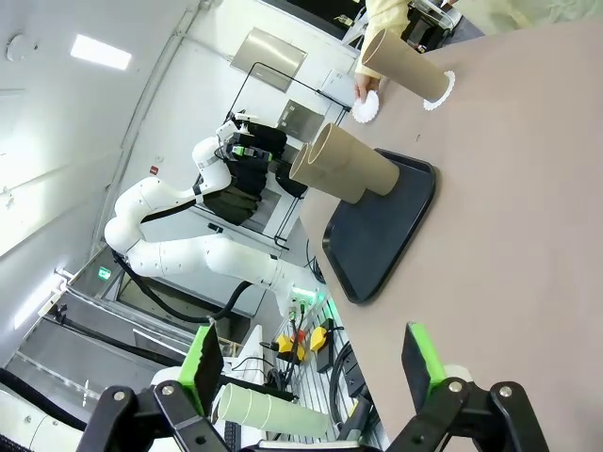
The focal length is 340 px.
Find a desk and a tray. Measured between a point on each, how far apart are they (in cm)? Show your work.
Desk: at (529, 235), depth ≈ 29.7 cm
Tray: at (382, 235), depth ≈ 58.4 cm
Difference in the image plane ≈ 9.4 cm
Depth difference = 58.4 - 29.7 = 28.7 cm
Straight-line distance = √(difference in the image plane² + depth difference²) = √(9.4² + 28.7²) = 30.2 cm
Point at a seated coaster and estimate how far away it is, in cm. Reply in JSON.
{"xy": [449, 78], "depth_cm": 56.8}
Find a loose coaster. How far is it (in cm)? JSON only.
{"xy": [366, 110], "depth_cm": 93.6}
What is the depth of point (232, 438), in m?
1.025
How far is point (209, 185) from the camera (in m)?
1.139
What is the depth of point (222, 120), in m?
4.028
